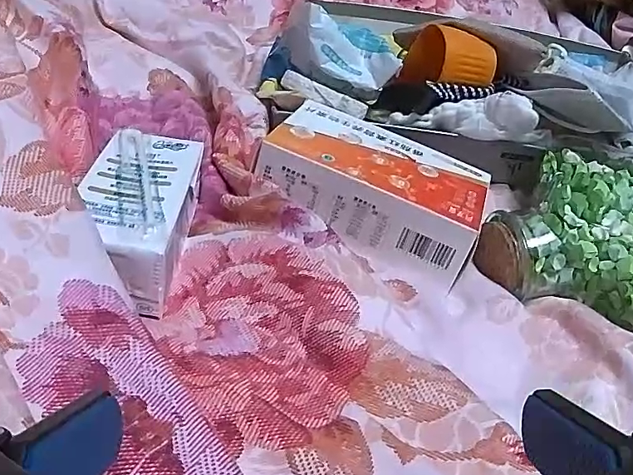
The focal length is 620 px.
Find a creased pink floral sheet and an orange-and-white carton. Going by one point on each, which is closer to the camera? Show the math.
Creased pink floral sheet: pixel (282, 338), depth ≈ 26.4 cm
Orange-and-white carton: pixel (374, 197), depth ≈ 32.4 cm
Compare the depths: 26.4 < 32.4
Closer to the camera: creased pink floral sheet
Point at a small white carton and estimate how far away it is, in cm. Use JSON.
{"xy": [145, 205], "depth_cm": 27.2}
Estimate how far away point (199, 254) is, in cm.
30.3
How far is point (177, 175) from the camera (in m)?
0.302
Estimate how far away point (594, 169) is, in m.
0.374
